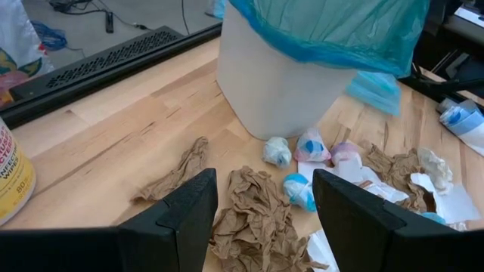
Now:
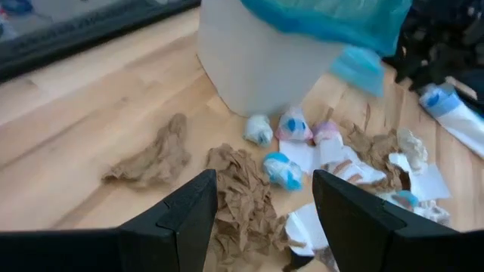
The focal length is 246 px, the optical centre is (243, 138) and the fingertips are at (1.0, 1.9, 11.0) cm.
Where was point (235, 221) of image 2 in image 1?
[257, 242]
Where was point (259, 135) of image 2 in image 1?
[278, 157]
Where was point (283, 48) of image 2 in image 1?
[299, 75]
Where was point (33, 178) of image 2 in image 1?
[70, 199]
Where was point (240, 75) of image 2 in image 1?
[259, 100]
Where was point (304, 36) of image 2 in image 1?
[318, 65]
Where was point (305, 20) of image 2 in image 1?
[319, 50]
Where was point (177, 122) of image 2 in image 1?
[199, 145]
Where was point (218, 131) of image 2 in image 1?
[239, 153]
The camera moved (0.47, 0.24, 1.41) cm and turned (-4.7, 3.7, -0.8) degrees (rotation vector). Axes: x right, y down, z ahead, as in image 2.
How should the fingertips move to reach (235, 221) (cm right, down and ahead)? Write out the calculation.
In image 1: (257, 242)
Lens distortion: small
Corrected for the turn = (257, 242) rotated by (4.7, -3.7, 0.8) degrees = (240, 219)
Disparity in x = 240 − 235 = 5 px, too small to triangulate
Estimated depth ≈ 24.6 cm
Right of the camera = (x − centre x) × depth ÷ focal length = (235 − 243) × 24.6 ÷ 246 = -0.8 cm
Down from the camera = (y − centre y) × depth ÷ focal length = (221 − 138) × 24.6 ÷ 246 = 8.3 cm
From the fingertips = (right, down, depth) − fingertips = (-0.8, 8.3, 24.6) − (1.0, 1.9, 11.0) = (-1.8, 6.4, 13.6) cm
Between the fingers? no
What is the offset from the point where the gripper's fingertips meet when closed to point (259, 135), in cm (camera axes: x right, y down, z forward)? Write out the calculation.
In image 1: (278, 157)
Lens distortion: small
Corrected for the turn = (278, 157) rotated by (4.7, -3.7, 0.8) degrees = (262, 137)
Disparity in x = 262 − 259 = 3 px, too small to triangulate
Estimated depth ≈ 34.8 cm
Right of the camera ≈ 2.1 cm
Down from the camera ≈ -0.5 cm
From the fingertips = (right, down, depth) − fingertips = (2.1, -0.5, 34.8) − (1.0, 1.9, 11.0) = (1.1, -2.4, 23.8) cm
Between the fingers? no
